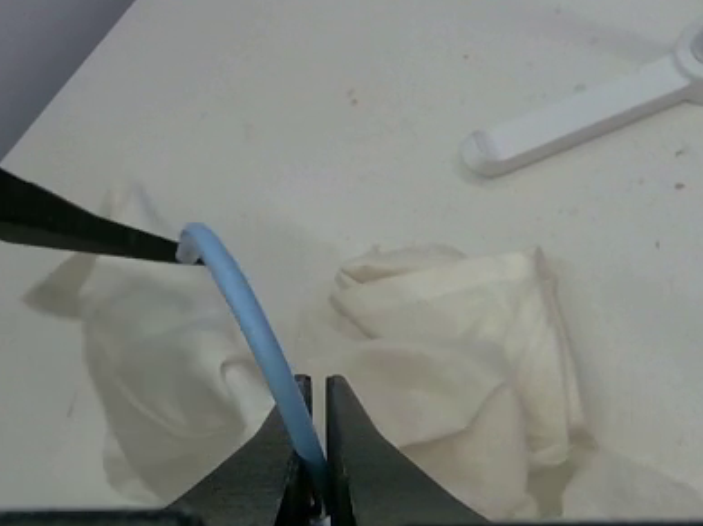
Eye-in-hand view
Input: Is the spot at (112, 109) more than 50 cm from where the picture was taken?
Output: Yes
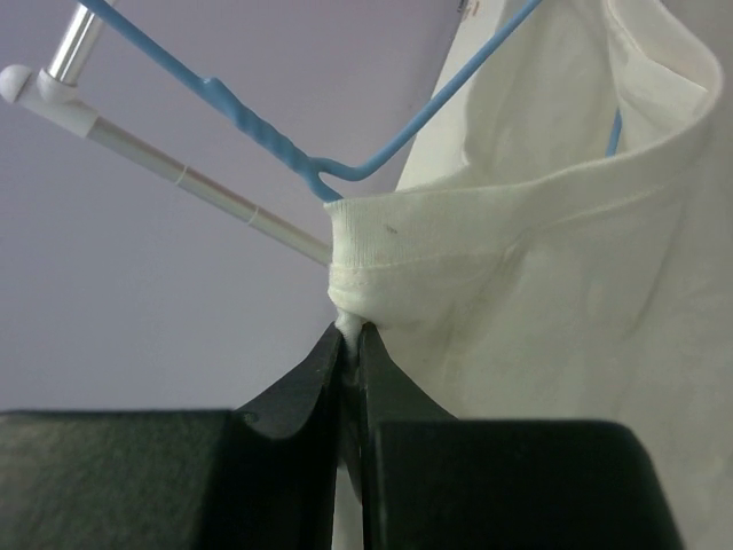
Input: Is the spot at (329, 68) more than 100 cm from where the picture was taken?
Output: No
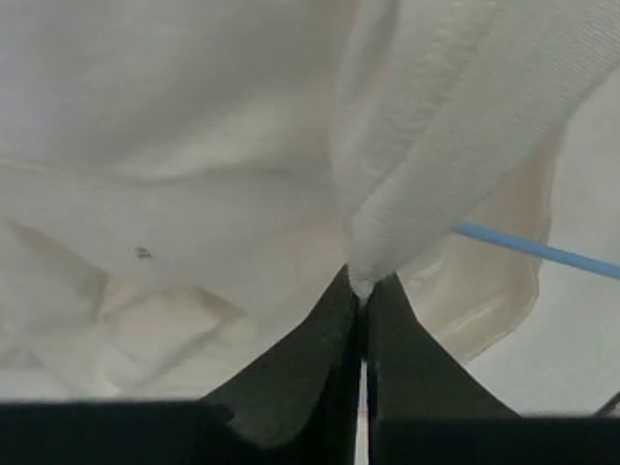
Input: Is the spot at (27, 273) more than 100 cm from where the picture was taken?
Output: No
